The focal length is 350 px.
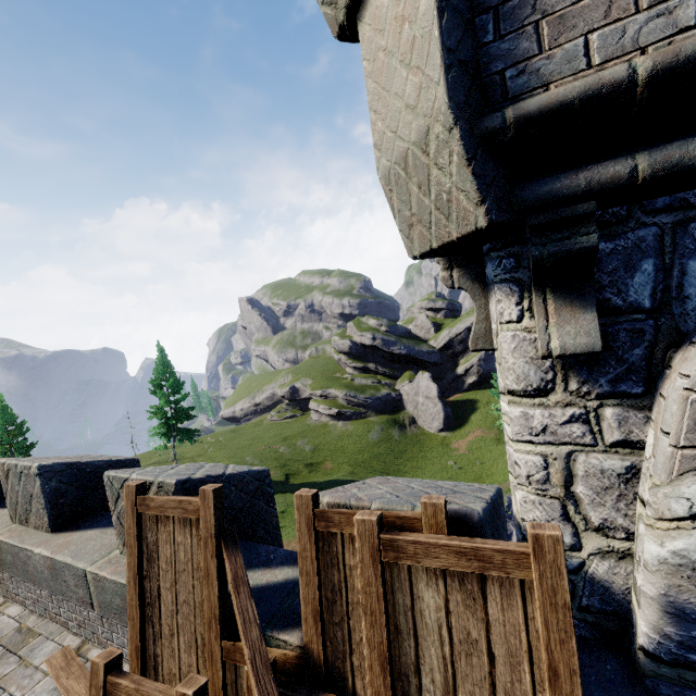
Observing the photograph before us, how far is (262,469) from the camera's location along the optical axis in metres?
4.80

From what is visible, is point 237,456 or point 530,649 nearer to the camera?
point 530,649

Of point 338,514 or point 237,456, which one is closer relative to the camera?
point 338,514

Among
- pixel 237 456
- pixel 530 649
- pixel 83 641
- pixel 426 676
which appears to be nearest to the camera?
pixel 530 649

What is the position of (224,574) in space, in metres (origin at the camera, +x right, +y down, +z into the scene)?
(-1.05, 1.92, 2.95)

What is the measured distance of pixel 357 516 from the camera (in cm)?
225

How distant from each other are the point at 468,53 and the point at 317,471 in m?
43.4

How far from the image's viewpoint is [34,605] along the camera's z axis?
4926 millimetres

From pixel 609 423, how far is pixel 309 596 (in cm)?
238

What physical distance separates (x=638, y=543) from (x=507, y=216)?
7.06ft

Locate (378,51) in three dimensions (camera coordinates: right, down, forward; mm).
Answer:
(204, -1948, 2287)

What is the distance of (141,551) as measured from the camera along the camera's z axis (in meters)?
3.27

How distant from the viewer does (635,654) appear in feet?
7.20

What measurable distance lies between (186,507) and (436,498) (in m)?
2.18

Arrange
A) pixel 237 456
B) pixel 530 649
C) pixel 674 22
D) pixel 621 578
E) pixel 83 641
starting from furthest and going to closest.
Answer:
pixel 237 456
pixel 83 641
pixel 621 578
pixel 530 649
pixel 674 22

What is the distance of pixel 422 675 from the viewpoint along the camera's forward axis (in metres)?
2.10

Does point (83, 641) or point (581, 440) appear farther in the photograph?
point (83, 641)

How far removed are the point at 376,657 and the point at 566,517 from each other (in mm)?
1535

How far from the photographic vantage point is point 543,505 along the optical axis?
8.01 ft

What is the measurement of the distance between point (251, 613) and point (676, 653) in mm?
2639

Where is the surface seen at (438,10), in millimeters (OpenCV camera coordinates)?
(454, -1688, 1739)

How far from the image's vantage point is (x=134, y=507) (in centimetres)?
327

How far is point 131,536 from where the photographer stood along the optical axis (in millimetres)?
3266
